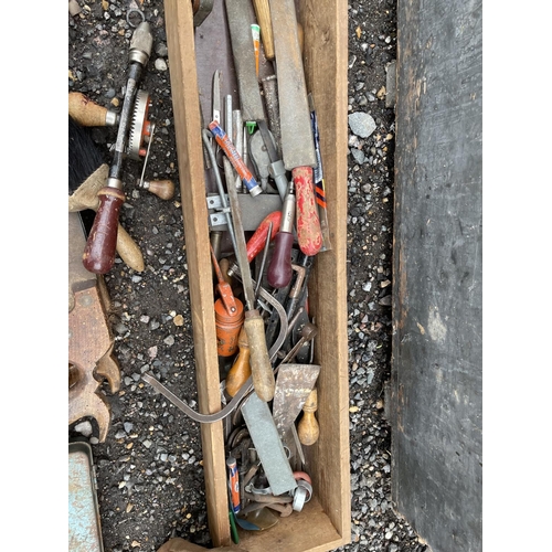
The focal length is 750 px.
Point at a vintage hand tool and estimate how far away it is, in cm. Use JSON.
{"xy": [114, 187], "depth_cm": 87.9}
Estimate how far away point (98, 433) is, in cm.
99.3
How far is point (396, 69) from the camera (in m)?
1.09
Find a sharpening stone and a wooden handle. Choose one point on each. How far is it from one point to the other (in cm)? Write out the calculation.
Sharpening stone: at (268, 445), depth ≈ 99.0 cm
Wooden handle: at (259, 357), depth ≈ 91.0 cm
Offset across the image ≈ 12.6 cm
Depth offset = 99.0 - 91.0 = 8.0 cm
Total distance = √(offset across the image² + depth offset²) = √(12.6² + 8.0²) = 14.9 cm
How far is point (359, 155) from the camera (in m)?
1.10
